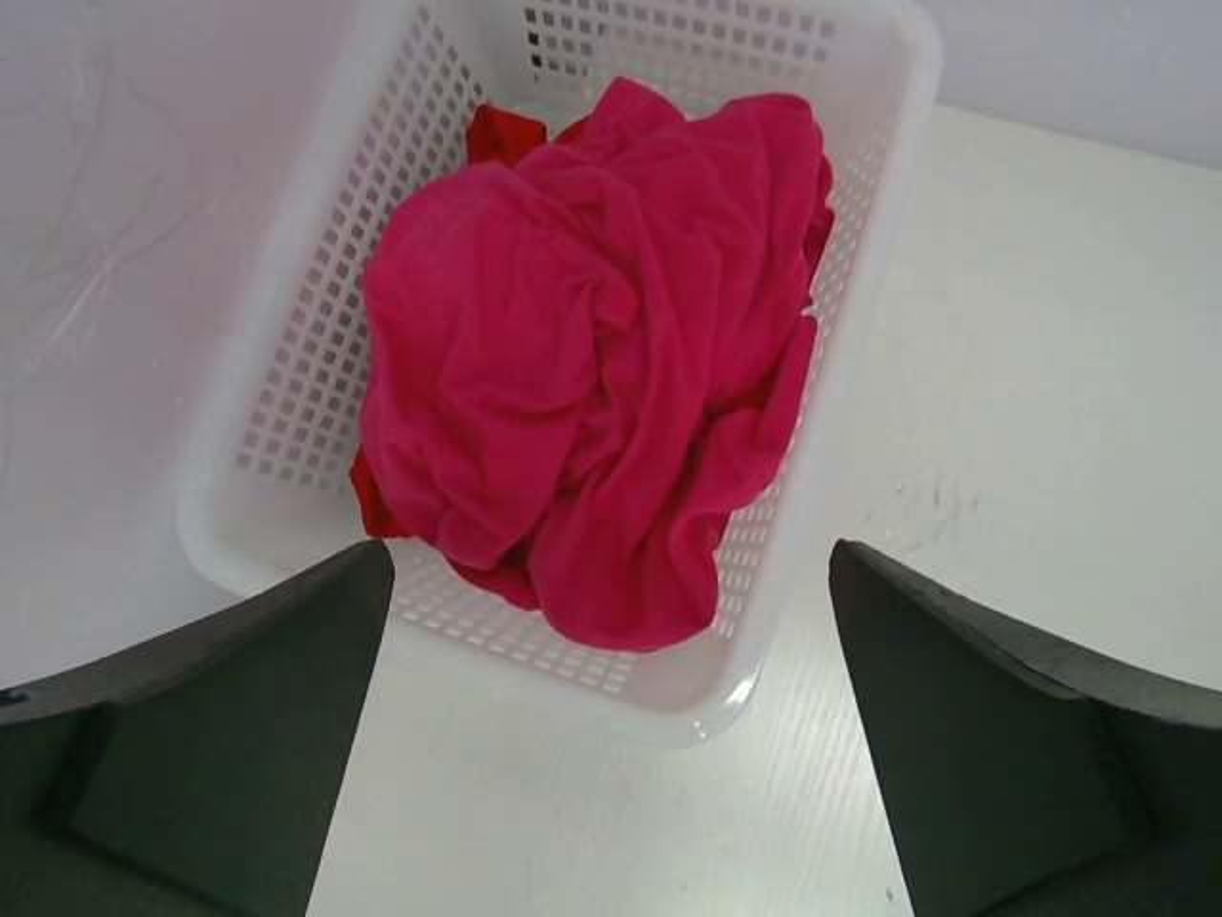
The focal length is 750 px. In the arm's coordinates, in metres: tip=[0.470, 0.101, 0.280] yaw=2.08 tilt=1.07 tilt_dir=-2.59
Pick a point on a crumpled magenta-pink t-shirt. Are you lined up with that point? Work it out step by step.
Crumpled magenta-pink t-shirt: pixel (594, 365)
Spot straight below the gripper: (646, 587)
Error right in the picture ≈ -0.021 m
Error up in the picture ≈ 0.095 m
Picture right, in the arm's axes = (cos(yaw), sin(yaw)) = (cos(2.08), sin(2.08)) = (-0.487, 0.873)
Picture up, in the arm's axes = (-sin(yaw), cos(yaw)) = (-0.873, -0.487)
Move = error right * picture right + error up * picture up = -0.021 * (-0.487, 0.873) + 0.095 * (-0.873, -0.487) = (-0.073, -0.065) m
Target = tip + move = (0.470, 0.101) + (-0.073, -0.065) = (0.397, 0.036) m
Distance to move = sqrt((-0.073)^2 + (-0.065)^2) = 0.098 m
Lined up (within 0.02 m)? 0.098 >= 0.02, so no
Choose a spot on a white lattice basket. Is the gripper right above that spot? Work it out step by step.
White lattice basket: pixel (308, 365)
Spot straight below the gripper: (646, 587)
Error right in the picture ≈ -0.166 m
Error up in the picture ≈ 0.107 m
Picture right, in the arm's axes = (cos(yaw), sin(yaw)) = (cos(2.08), sin(2.08)) = (-0.487, 0.873)
Picture up, in the arm's axes = (-sin(yaw), cos(yaw)) = (-0.873, -0.487)
Move = error right * picture right + error up * picture up = -0.166 * (-0.487, 0.873) + 0.107 * (-0.873, -0.487) = (-0.013, -0.197) m
Target = tip + move = (0.470, 0.101) + (-0.013, -0.197) = (0.457, -0.096) m
Distance to move = sqrt((-0.013)^2 + (-0.197)^2) = 0.197 m
Lined up (within 0.02 m)? 0.197 >= 0.02, so no
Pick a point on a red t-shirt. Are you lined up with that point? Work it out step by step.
Red t-shirt: pixel (506, 134)
Spot straight below the gripper: (646, 587)
Error right in the picture ≈ -0.075 m
Error up in the picture ≈ 0.245 m
Picture right, in the arm's axes = (cos(yaw), sin(yaw)) = (cos(2.08), sin(2.08)) = (-0.487, 0.873)
Picture up, in the arm's axes = (-sin(yaw), cos(yaw)) = (-0.873, -0.487)
Move = error right * picture right + error up * picture up = -0.075 * (-0.487, 0.873) + 0.245 * (-0.873, -0.487) = (-0.177, -0.185) m
Target = tip + move = (0.470, 0.101) + (-0.177, -0.185) = (0.293, -0.084) m
Distance to move = sqrt((-0.177)^2 + (-0.185)^2) = 0.256 m
Lined up (within 0.02 m)? 0.256 >= 0.02, so no
